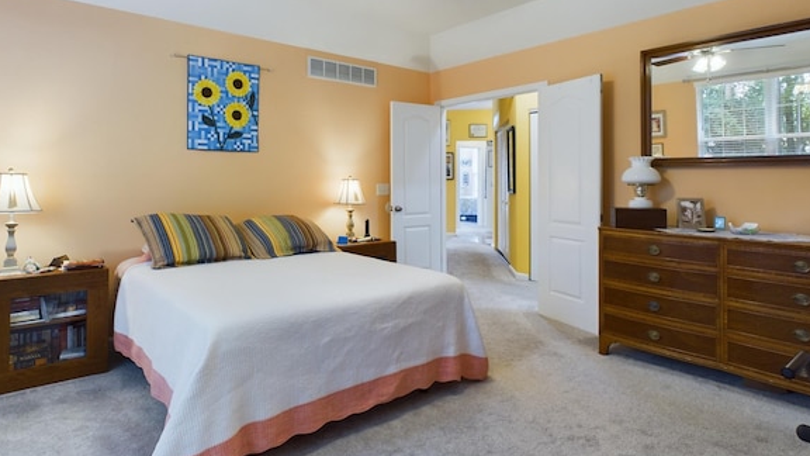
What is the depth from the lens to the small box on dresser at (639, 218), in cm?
310.4
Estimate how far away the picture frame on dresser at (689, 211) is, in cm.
313.2
